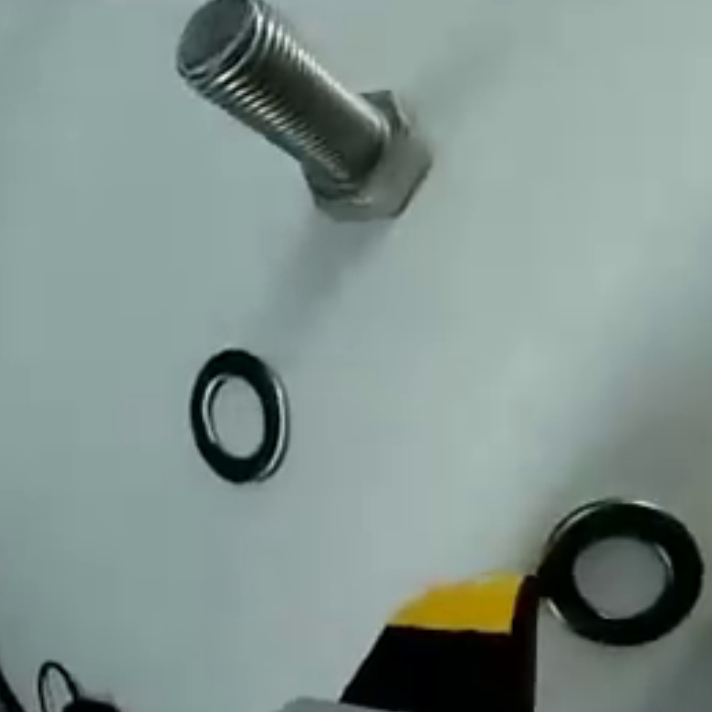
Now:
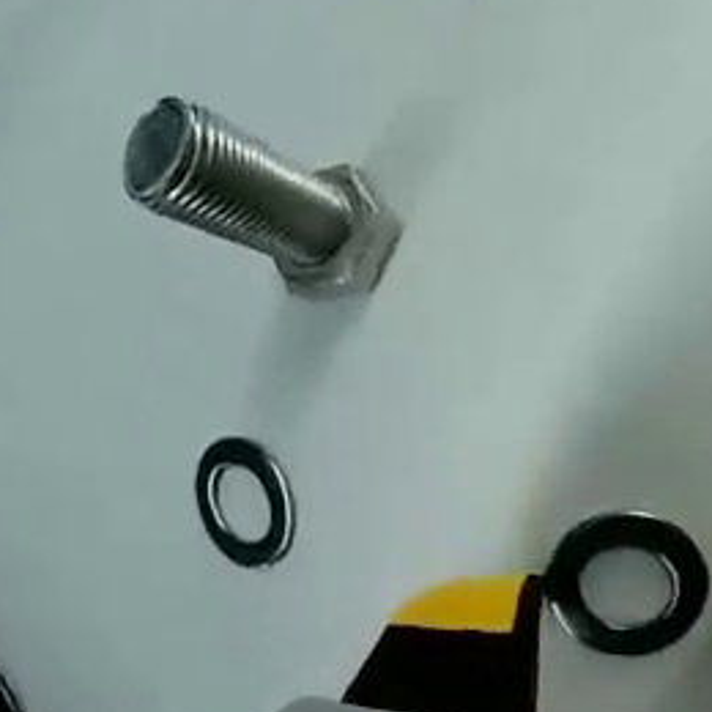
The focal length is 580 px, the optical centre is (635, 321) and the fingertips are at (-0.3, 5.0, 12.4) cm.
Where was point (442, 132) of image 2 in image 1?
[484, 73]
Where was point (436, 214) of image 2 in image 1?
[468, 155]
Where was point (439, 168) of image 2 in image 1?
[478, 106]
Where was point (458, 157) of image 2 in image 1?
[498, 98]
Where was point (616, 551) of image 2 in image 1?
[613, 540]
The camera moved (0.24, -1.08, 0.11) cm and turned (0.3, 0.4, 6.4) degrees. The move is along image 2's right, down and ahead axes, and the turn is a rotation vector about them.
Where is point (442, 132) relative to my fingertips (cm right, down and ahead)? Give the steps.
Same point in image 1: (484, 73)
Lens distortion: too large to triangulate
Depth ~ 13.3 cm
Right of the camera ~ -4.8 cm
Down from the camera ~ -4.7 cm
From the fingertips = (right, down, depth) - fingertips = (-4.8, -4.7, 13.3) - (-0.3, 5.0, 12.4) = (-4.5, -9.7, 0.9) cm
Between the fingers? no
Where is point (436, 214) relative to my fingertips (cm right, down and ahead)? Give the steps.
Same point in image 1: (468, 155)
Lens distortion: too large to triangulate
Depth ~ 13.1 cm
Right of the camera ~ -4.7 cm
Down from the camera ~ -2.5 cm
From the fingertips = (right, down, depth) - fingertips = (-4.7, -2.5, 13.1) - (-0.3, 5.0, 12.4) = (-4.4, -7.5, 0.7) cm
Between the fingers? no
